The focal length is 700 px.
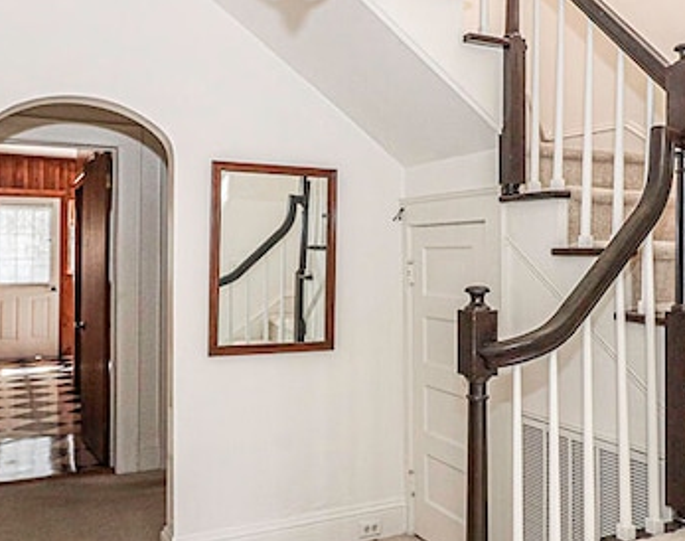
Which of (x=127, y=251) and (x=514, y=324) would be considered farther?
(x=127, y=251)

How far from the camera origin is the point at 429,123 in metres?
3.02

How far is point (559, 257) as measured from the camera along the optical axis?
257 cm

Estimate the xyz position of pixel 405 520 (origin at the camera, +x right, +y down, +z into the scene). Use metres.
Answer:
(0.31, 1.24, 3.55)

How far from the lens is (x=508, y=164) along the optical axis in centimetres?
273

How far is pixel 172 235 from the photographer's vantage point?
303cm

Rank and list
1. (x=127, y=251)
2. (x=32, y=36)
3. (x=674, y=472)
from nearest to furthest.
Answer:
(x=674, y=472) < (x=32, y=36) < (x=127, y=251)

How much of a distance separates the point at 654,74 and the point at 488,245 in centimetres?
97

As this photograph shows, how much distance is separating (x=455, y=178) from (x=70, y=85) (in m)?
1.69

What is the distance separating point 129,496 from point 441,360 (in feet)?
6.69

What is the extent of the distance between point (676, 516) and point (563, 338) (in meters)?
0.71

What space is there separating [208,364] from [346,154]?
3.91 feet

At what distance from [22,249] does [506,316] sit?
783 centimetres

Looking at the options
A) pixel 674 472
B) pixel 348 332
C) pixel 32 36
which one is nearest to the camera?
pixel 674 472

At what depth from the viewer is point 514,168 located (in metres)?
2.71

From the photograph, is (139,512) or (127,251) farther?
(127,251)

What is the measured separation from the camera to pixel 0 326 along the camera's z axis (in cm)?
879

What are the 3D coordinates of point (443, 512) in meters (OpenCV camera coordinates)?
(0.46, 1.12, 3.33)

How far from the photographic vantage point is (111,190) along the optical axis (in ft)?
15.1

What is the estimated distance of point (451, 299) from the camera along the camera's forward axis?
3233 mm

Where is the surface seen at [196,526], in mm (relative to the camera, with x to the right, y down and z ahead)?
(-640, 1111, 3043)

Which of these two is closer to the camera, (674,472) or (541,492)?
(674,472)

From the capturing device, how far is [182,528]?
3.01 meters
